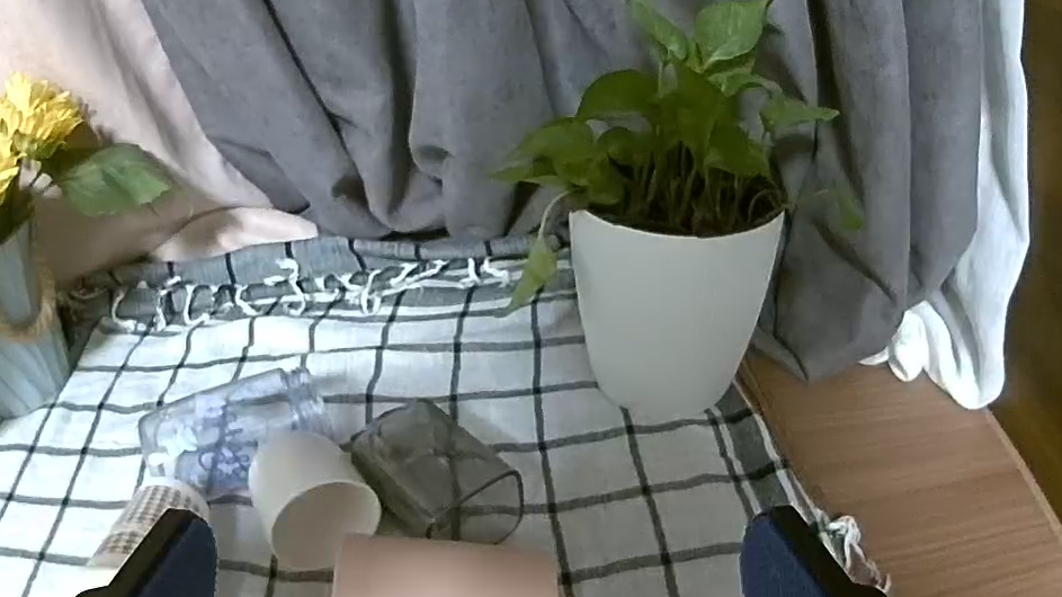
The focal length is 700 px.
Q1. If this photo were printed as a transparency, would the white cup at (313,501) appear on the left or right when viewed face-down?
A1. Right

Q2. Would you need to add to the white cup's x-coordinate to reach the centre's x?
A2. Yes

